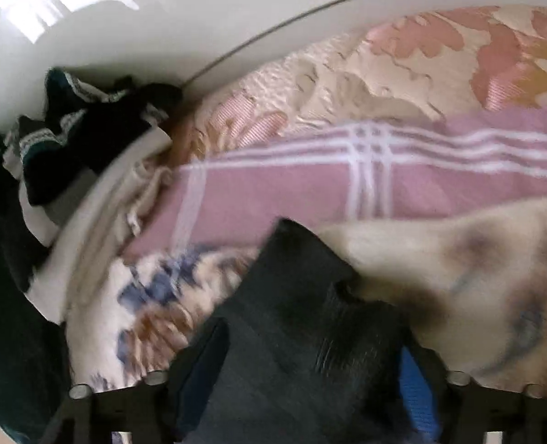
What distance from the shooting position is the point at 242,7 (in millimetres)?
215

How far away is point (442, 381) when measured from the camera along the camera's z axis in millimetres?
59

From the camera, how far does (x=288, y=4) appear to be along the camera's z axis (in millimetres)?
208

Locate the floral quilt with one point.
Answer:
(537, 304)

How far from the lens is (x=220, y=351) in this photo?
3.79 inches

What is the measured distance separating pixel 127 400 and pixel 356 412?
80 millimetres

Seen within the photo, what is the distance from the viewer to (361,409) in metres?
0.084

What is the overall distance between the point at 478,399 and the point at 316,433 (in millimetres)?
67

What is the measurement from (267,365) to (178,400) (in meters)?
0.054

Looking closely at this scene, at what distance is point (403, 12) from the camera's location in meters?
0.190

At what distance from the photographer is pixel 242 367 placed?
0.112m

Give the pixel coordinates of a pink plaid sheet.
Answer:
(422, 171)

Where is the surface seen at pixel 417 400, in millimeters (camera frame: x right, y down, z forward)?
(41, 52, 61)

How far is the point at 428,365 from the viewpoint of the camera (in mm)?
69

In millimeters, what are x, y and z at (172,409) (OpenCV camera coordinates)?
(-29, 50, 61)

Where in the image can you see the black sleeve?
[294,327]

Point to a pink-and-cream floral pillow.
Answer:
(468,57)
